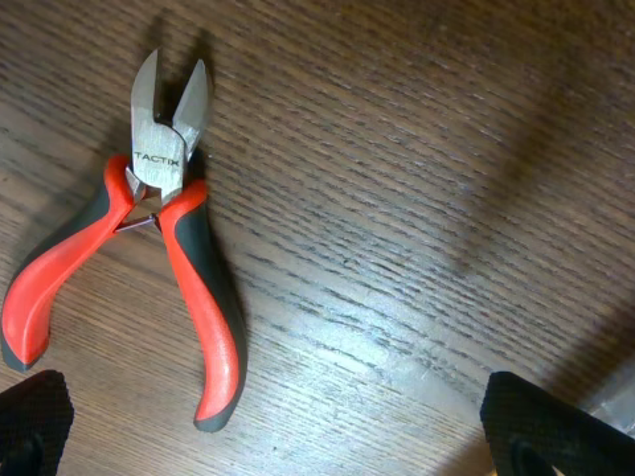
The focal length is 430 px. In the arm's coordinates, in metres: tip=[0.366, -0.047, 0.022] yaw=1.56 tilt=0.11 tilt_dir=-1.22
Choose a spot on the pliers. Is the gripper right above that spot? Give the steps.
Pliers: pixel (164, 143)
Going straight down, the gripper lands at: (285, 306)
Gap right in the picture ≈ -0.027 m
Gap up in the picture ≈ 0.050 m
Picture right, in the arm's axes = (cos(yaw), sin(yaw)) = (cos(1.56), sin(1.56)) = (0.011, 1.000)
Picture up, in the arm's axes = (-sin(yaw), cos(yaw)) = (-1.000, 0.011)
Move = gap right × picture right + gap up × picture up = -0.027 × (0.011, 1.000) + 0.050 × (-1.000, 0.011) = (-0.050, -0.026) m
New position = tip + move = (0.366, -0.047) + (-0.050, -0.026) = (0.316, -0.073) m
Length of the move = √((-0.050)² + (-0.026)²) = 0.056 m
Lined up (within 0.02 m)? 0.056 ≥ 0.02, so no
